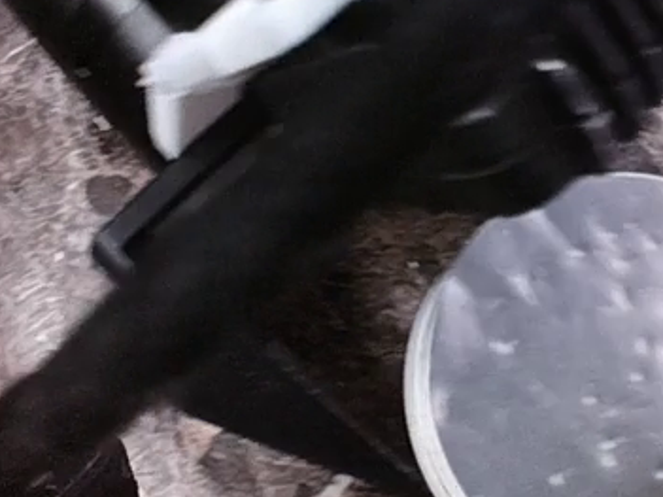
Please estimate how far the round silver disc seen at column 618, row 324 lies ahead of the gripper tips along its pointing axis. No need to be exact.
Roughly 1 in.

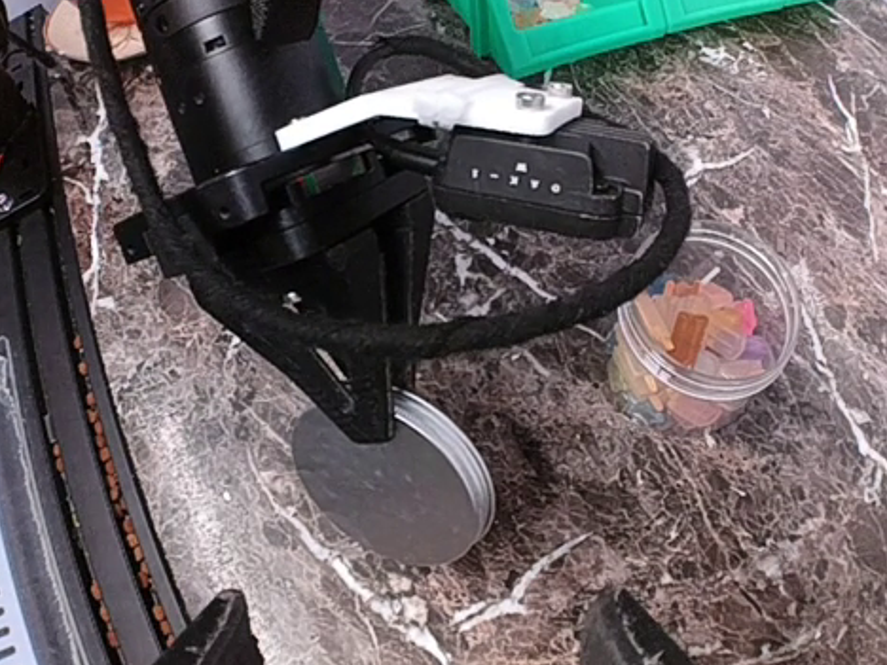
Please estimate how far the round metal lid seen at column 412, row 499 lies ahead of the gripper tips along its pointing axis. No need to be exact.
Roughly 4 in.

